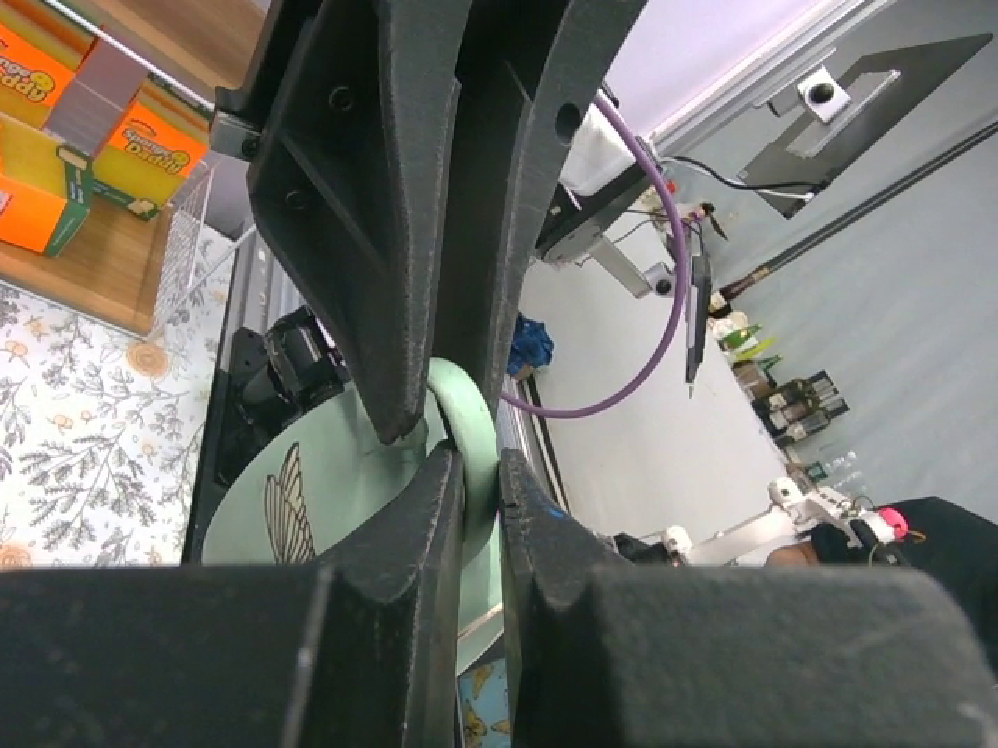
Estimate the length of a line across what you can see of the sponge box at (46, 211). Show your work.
Actual size: about 9.7 cm
Opposite edges: (46, 136), (46, 254)
Apparent size = 254 - 136 = 118 px
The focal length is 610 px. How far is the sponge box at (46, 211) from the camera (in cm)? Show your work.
Depth = focal length * actual size / apparent size = 610 * 9.7 / 118 = 50.1 cm
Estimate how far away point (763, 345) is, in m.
2.453
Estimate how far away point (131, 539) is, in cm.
47.2
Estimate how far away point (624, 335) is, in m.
2.576
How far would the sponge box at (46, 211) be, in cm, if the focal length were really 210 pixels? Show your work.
Depth = focal length * actual size / apparent size = 210 * 9.7 / 118 = 17.3 cm
